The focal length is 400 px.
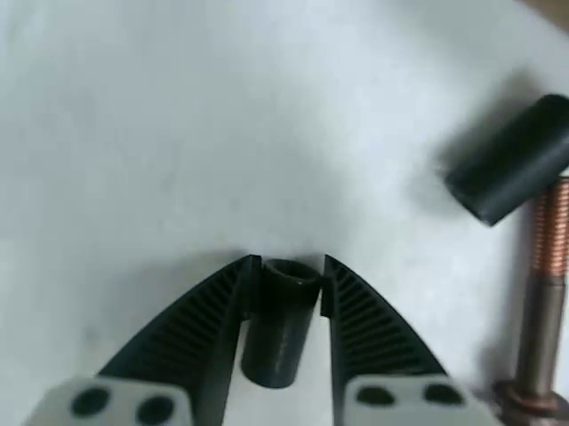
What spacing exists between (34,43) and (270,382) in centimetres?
13.8

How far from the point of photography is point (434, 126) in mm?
141

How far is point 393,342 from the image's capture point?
0.095 metres

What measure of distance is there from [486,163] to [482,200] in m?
0.012

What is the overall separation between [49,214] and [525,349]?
0.183 meters

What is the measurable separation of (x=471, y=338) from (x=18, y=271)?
7.00 inches

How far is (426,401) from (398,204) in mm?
83

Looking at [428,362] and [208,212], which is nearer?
[428,362]

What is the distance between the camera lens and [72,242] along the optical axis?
151 mm

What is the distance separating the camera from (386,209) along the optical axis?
14.8 centimetres

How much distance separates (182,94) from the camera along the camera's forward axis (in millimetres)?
138

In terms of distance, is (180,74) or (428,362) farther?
(180,74)

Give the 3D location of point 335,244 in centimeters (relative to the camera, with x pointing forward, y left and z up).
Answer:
(15.2, -1.7, -1.2)

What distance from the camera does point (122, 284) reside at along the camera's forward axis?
0.155m

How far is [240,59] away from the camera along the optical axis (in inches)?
5.34

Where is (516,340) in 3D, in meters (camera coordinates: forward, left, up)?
(0.159, -0.089, -0.050)

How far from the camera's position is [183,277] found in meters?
0.154

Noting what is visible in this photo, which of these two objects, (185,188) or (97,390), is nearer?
(97,390)

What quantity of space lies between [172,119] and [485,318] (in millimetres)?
140

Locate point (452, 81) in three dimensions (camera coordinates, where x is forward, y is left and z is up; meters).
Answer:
(0.137, -0.055, 0.045)

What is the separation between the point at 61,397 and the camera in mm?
74
